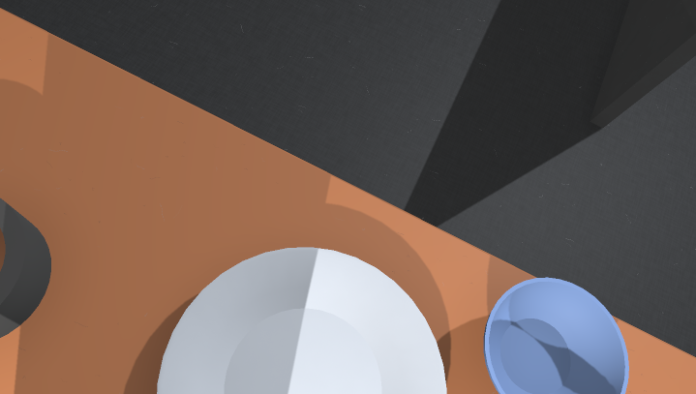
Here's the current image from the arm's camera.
- What margin of depth does pixel (447, 216) have over the plate at (300, 348)? Give it in feet. Reply in plain English.
- In this image, pixel (447, 216) is behind the plate at (300, 348) by roughly 3.1ft.
- What margin of depth does pixel (451, 389) have over pixel (21, 235)? Give it in feet. Reply in plain English.
- In this image, pixel (451, 389) is behind pixel (21, 235) by roughly 0.2ft.
- What margin of depth does pixel (317, 16) have over the bowl at (556, 355)? Give it in feet. Reply in plain English.
- In this image, pixel (317, 16) is behind the bowl at (556, 355) by roughly 3.5ft.
- How far does the camera sit from pixel (662, 172)? Give it in feet. Reply in plain English.
- Pixel (662, 172) appears at a camera distance of 4.8ft.
